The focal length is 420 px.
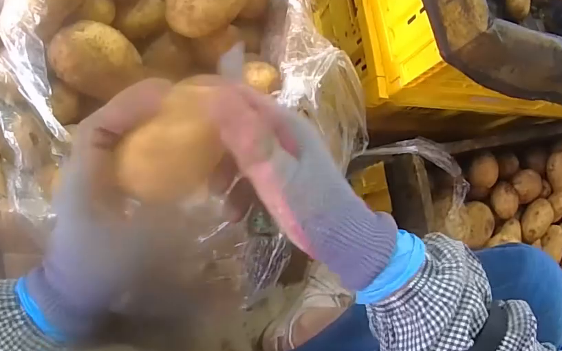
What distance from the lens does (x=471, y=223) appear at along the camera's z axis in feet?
2.222

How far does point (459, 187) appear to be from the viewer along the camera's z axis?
64.5 centimetres

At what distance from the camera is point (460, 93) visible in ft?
2.009

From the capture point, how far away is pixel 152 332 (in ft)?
2.184

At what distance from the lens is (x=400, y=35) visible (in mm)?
567

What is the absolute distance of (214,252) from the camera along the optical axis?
44.0 centimetres

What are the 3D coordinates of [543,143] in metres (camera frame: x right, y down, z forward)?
(0.657, -0.076, 0.893)

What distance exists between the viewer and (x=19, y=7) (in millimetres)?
368

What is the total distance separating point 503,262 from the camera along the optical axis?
346 mm

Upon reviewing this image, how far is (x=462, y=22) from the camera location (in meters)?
0.424
